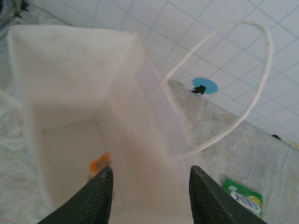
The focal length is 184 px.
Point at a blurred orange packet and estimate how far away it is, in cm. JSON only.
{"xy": [99, 165], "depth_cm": 35.8}
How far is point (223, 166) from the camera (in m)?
0.522
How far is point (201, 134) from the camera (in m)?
0.536
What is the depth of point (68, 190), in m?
0.331
